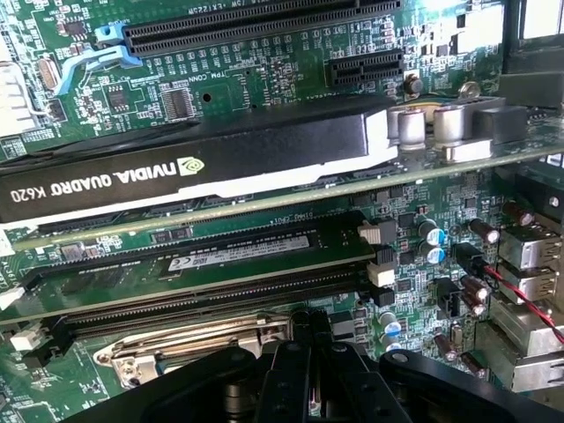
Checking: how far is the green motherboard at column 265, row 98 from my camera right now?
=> 12.8 centimeters
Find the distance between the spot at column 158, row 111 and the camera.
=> 12.7 centimeters
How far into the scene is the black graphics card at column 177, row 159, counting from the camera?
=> 6.4 centimeters
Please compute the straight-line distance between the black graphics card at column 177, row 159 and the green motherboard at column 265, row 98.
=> 7.3 centimeters
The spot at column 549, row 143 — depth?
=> 6.9 centimeters
